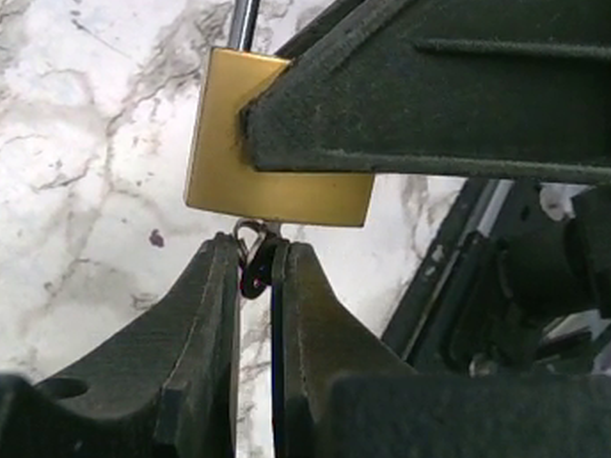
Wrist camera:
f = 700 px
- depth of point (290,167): 124 mm
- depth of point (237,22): 126 mm
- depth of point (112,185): 345 mm
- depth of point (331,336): 92 mm
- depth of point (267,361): 84 mm
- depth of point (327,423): 35 mm
